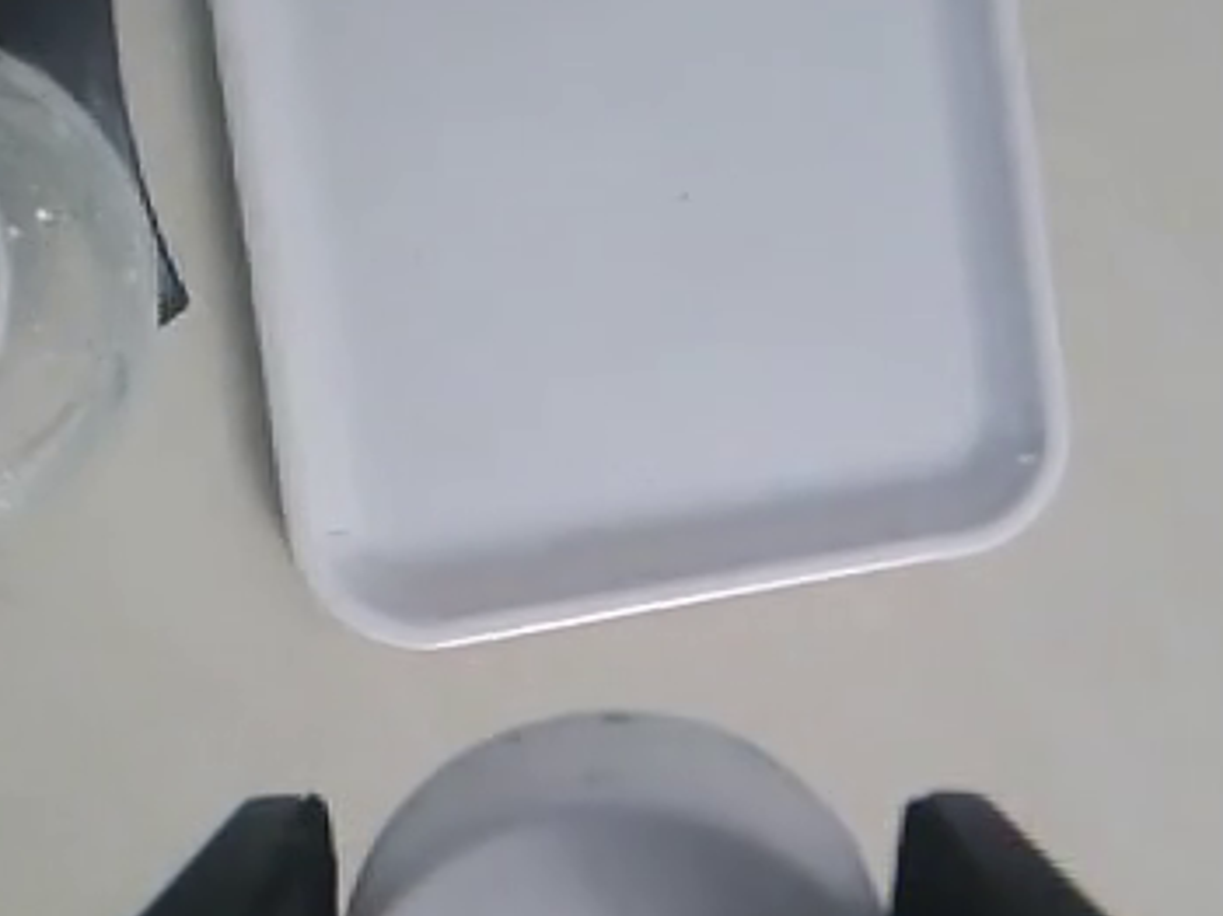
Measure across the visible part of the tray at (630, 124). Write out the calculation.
Actual size ~ 19.5 cm
Edge pixels: (238, 170), (1022, 79)
Apparent size = sqrt((1022 - 238)**2 + (170 - 79)**2) = 789 px
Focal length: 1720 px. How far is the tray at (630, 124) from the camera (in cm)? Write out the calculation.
Distance from the camera = focal length * actual size / apparent size = 1720 * 19.5 / 789 = 42.5 cm
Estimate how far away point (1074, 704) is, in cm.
43.9
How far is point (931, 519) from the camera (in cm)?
42.3
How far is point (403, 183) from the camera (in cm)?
39.3
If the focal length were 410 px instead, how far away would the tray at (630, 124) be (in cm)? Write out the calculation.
Distance from the camera = focal length * actual size / apparent size = 410 * 19.5 / 789 = 10.1 cm
